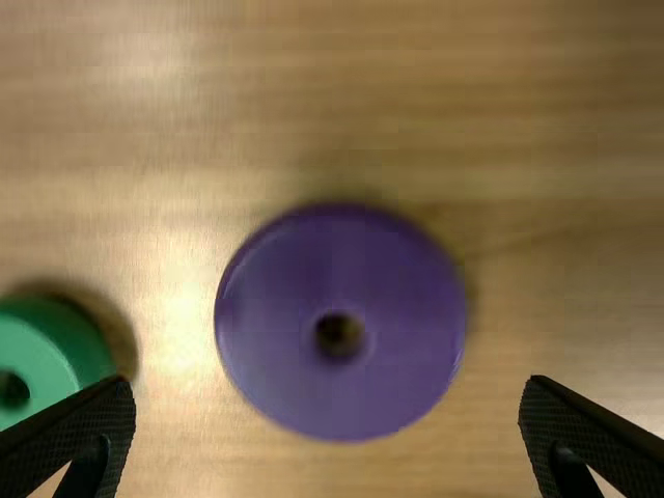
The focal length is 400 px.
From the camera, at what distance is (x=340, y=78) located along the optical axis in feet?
0.38

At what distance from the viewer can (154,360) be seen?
145mm

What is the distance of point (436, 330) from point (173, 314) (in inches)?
3.46

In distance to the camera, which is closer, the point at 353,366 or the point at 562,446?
the point at 562,446

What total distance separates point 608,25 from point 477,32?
0.03m

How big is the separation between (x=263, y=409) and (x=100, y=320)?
0.07 meters

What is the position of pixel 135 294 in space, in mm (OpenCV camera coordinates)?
(-66, 15, 139)

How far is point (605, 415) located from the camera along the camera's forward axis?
0.07m

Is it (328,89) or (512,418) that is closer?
(328,89)

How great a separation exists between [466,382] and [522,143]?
7.9cm

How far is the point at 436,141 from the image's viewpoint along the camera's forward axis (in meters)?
0.12

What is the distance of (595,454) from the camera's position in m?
0.07

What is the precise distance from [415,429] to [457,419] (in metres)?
0.01

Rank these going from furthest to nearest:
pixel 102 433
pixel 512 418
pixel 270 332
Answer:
pixel 512 418 > pixel 270 332 > pixel 102 433

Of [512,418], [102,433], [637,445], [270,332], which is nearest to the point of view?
[637,445]

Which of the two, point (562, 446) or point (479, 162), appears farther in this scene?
point (479, 162)

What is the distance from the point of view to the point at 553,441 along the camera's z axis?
0.266 ft

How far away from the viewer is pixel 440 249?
0.13 meters

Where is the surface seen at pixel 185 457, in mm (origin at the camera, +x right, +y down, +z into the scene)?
(-54, 80, 154)

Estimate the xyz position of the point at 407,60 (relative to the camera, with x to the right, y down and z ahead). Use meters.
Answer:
(0.023, -0.054, 0.114)

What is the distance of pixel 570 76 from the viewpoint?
11.1 centimetres

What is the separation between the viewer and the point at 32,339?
124 millimetres

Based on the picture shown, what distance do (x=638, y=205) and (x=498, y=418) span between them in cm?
8.2
